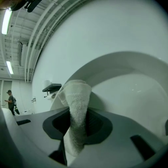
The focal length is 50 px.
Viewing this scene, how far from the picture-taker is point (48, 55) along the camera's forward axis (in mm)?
677

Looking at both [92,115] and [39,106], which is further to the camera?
[39,106]

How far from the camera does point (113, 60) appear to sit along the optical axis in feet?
0.279

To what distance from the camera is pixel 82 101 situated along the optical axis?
0.288 feet

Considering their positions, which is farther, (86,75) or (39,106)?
(39,106)

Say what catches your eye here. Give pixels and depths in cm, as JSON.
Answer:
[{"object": "cloth", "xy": [78, 105], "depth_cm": 8.4}]

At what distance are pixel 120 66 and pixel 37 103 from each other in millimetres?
1902

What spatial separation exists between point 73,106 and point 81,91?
0.100 ft

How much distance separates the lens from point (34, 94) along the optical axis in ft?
4.938

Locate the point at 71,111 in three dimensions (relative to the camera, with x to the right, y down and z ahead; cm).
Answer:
(-2.2, 5.1, 8.4)

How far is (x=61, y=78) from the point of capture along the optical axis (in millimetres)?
409

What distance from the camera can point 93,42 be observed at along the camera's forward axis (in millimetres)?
264

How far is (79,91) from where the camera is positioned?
0.090 m

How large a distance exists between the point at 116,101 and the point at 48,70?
81.2 centimetres

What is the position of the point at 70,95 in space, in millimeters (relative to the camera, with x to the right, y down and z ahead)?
(-25, 22, 88)

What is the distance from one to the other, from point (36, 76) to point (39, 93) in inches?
34.84

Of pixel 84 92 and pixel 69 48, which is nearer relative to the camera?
pixel 84 92

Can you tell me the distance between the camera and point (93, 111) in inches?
3.31
